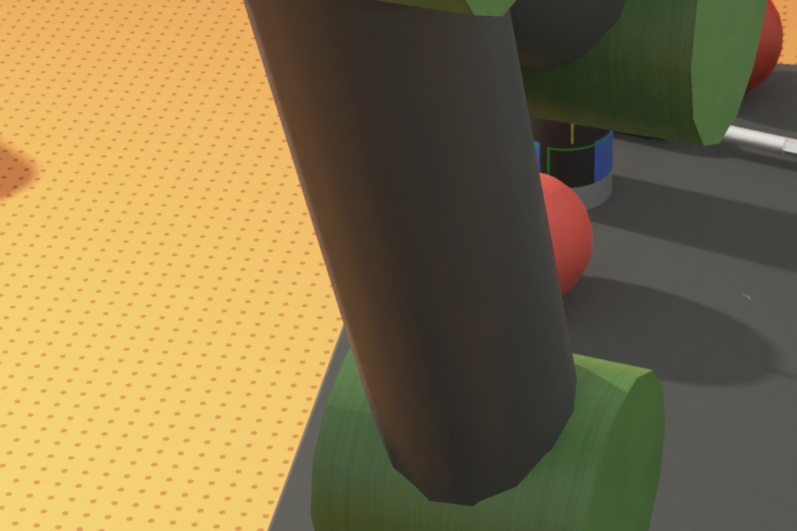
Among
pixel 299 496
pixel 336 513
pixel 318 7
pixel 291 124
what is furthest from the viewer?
pixel 299 496

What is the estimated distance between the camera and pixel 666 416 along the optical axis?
1001 millimetres

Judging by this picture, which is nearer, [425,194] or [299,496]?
[425,194]

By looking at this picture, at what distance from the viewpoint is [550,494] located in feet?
2.421

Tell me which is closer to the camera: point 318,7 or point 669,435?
point 318,7

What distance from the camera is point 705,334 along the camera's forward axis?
1057 millimetres

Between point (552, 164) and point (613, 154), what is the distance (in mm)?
77

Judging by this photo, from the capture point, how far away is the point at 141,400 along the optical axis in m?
2.337

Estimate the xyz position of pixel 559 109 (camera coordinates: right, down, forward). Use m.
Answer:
(0.053, -0.051, 0.708)

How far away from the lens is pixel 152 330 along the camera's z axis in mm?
2452

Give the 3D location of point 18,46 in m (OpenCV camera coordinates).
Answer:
(-0.542, -0.312, 3.087)

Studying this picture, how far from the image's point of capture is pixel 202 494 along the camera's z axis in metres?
2.192

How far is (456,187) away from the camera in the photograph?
0.626 m

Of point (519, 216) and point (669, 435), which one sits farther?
point (669, 435)

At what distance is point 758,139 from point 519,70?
1.882ft

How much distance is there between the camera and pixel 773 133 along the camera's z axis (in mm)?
1225

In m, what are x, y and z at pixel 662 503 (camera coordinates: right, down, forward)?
(0.116, 0.104, 0.947)

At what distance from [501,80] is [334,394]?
0.190 metres

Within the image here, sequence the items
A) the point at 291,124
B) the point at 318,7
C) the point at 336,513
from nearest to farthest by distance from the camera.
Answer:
the point at 318,7
the point at 291,124
the point at 336,513

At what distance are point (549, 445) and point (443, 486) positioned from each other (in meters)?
0.039

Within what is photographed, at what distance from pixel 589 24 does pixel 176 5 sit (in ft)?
8.428

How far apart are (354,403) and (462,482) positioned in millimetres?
54

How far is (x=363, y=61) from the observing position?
58.2cm
